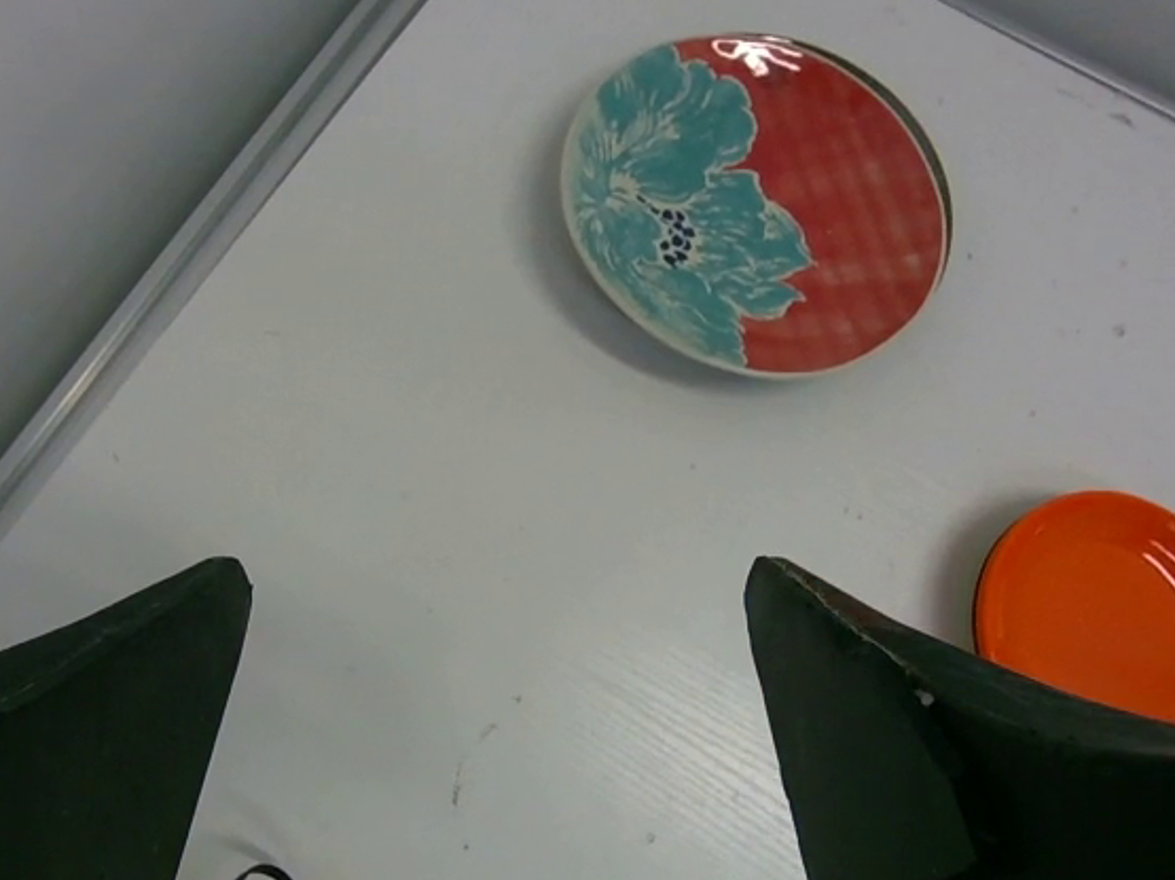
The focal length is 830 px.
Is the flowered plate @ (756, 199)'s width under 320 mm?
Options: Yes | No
Yes
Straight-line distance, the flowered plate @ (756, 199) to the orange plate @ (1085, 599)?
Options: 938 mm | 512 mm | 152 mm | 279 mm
279 mm
